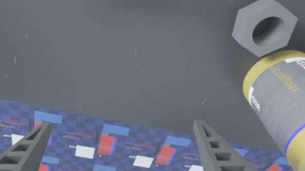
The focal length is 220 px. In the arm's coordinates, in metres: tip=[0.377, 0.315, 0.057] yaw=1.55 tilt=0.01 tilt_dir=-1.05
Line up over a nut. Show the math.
Nut: at (273, 33)
Spot straight below the gripper: (129, 46)
Gap right in the picture ≈ 0.123 m
Gap up in the picture ≈ 0.016 m
Picture right, in the arm's axes = (cos(yaw), sin(yaw)) = (cos(1.55), sin(1.55)) = (0.021, 1.000)
Picture up, in the arm's axes = (-sin(yaw), cos(yaw)) = (-1.000, 0.021)
Move = gap right × picture right + gap up × picture up = 0.123 × (0.021, 1.000) + 0.016 × (-1.000, 0.021) = (-0.013, 0.123) m
Target = tip + move = (0.377, 0.315) + (-0.013, 0.123) = (0.364, 0.438) m
Distance to move = √((-0.013)² + 0.123²) = 0.124 m
Already lined up (within 0.02 m)? 0.124 ≥ 0.02, so no
